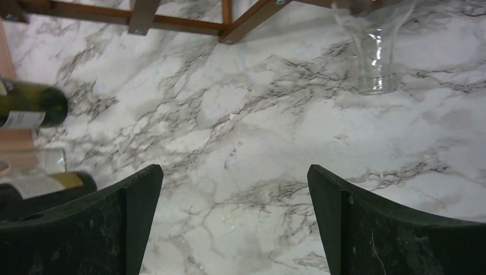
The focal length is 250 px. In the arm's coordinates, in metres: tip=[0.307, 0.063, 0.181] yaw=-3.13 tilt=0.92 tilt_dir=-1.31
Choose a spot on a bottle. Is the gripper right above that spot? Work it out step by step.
Bottle: pixel (32, 101)
Where the gripper would land: (283, 154)
Error right in the image ≈ -0.358 m
Error up in the image ≈ 0.079 m
Image right, in the arm's axes = (cos(yaw), sin(yaw)) = (cos(-3.13), sin(-3.13)) = (-1.000, -0.012)
Image up, in the arm's axes = (-sin(yaw), cos(yaw)) = (0.012, -1.000)
Move = error right × image right + error up × image up = -0.358 × (-1.000, -0.012) + 0.079 × (0.012, -1.000) = (0.359, -0.075) m
Target = tip + move = (0.307, 0.063) + (0.359, -0.075) = (0.666, -0.012) m
Length of the move = √(0.359² + (-0.075)²) = 0.367 m
Lined up (within 0.02 m)? 0.367 ≥ 0.02, so no
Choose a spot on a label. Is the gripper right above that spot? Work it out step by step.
Label: pixel (39, 185)
Where the gripper would land: (283, 154)
Error right in the image ≈ -0.314 m
Error up in the image ≈ -0.039 m
Image right, in the arm's axes = (cos(yaw), sin(yaw)) = (cos(-3.13), sin(-3.13)) = (-1.000, -0.012)
Image up, in the arm's axes = (-sin(yaw), cos(yaw)) = (0.012, -1.000)
Move = error right × image right + error up × image up = -0.314 × (-1.000, -0.012) + (-0.039) × (0.012, -1.000) = (0.314, 0.043) m
Target = tip + move = (0.307, 0.063) + (0.314, 0.043) = (0.621, 0.106) m
Length of the move = √(0.314² + 0.043²) = 0.317 m
Lined up (within 0.02 m)? 0.317 ≥ 0.02, so no
